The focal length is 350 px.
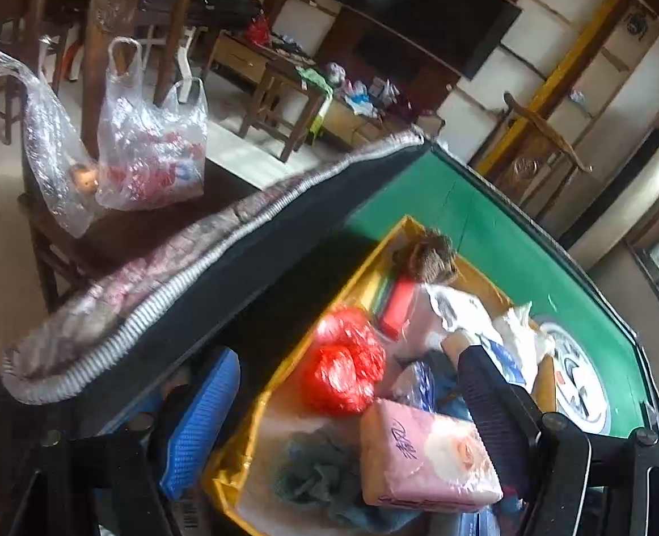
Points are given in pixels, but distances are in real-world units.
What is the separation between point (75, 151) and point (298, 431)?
55.2 cm

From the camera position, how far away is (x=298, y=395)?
0.19 m

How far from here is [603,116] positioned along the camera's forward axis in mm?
1572

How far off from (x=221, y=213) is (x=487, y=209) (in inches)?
21.68

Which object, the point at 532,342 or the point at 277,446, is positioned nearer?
the point at 277,446

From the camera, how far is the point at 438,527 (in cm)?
14.2

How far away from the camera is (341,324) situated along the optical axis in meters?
0.20

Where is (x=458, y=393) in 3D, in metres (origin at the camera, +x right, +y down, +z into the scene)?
(0.087, 0.086, 0.217)

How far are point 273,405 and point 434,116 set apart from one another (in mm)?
2411

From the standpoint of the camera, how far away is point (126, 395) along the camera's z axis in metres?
0.14

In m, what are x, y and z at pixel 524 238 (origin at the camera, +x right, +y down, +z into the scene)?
(0.413, -0.062, 0.659)

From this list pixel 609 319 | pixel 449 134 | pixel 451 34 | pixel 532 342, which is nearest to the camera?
pixel 532 342

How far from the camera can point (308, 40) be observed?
2.33 meters

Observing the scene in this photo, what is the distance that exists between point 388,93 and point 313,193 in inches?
88.25

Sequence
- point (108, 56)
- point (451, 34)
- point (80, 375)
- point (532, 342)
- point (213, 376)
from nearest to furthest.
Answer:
point (213, 376) < point (80, 375) < point (532, 342) < point (108, 56) < point (451, 34)

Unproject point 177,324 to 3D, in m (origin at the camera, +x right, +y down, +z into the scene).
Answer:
(-0.086, 0.032, 0.183)

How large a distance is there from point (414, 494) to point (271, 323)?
0.458 ft

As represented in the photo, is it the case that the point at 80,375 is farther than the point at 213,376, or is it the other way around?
the point at 80,375

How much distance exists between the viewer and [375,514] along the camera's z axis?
134mm

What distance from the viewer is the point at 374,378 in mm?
195

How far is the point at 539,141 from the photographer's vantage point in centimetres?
105.7

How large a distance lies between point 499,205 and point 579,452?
751 millimetres

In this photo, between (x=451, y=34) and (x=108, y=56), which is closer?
(x=108, y=56)
